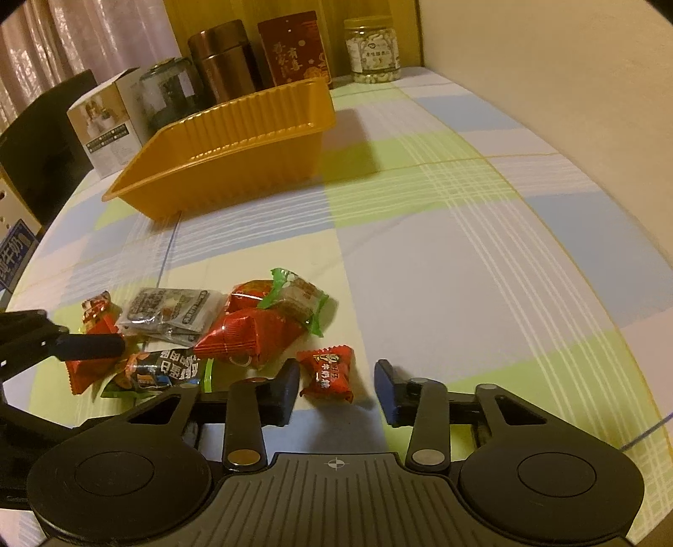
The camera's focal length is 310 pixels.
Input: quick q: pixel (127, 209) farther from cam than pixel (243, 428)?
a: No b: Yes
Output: b
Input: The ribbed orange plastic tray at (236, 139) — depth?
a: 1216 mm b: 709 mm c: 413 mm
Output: c
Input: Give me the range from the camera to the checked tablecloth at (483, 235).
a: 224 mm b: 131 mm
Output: a
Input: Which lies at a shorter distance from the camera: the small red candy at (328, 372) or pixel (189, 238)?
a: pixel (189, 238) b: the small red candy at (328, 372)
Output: b
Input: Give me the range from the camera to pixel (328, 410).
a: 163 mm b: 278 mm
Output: a
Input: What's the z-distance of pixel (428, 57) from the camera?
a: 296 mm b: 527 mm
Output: b
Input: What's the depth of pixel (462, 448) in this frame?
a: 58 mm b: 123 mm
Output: b
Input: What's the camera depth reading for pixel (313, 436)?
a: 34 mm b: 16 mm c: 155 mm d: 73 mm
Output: c
